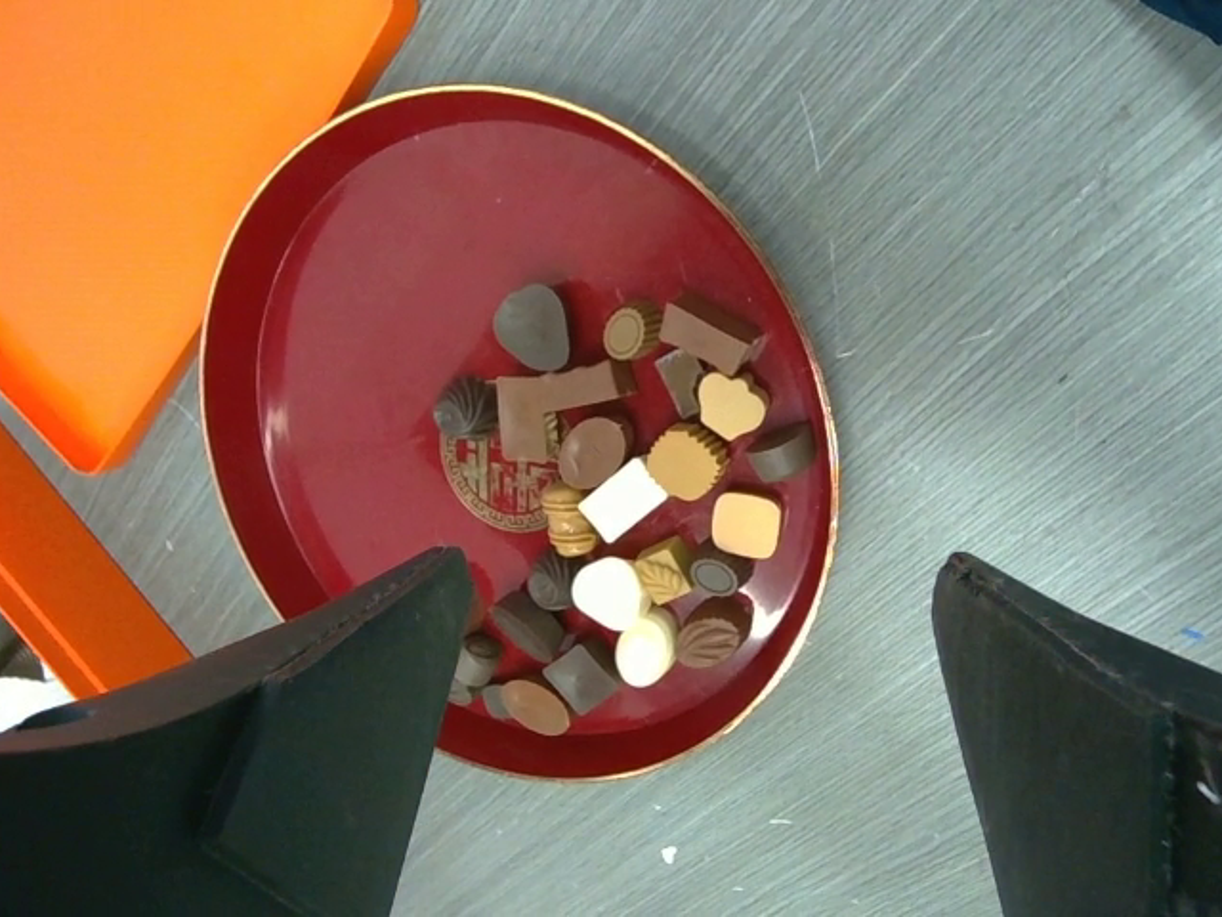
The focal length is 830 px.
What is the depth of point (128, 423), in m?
0.42
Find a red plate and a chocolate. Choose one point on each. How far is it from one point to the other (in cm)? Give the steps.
Red plate: at (468, 191), depth: about 34.1 cm
Chocolate: at (531, 316), depth: about 32.5 cm
Offset in the image plane: about 6.2 cm
Depth offset = 34.1 - 32.5 = 1.6 cm
Total distance = sqrt(offset in the image plane^2 + depth offset^2) = sqrt(6.2^2 + 1.6^2) = 6.4 cm
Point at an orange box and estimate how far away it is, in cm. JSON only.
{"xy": [109, 113], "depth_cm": 38.5}
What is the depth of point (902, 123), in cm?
28.8
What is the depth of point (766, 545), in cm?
33.2
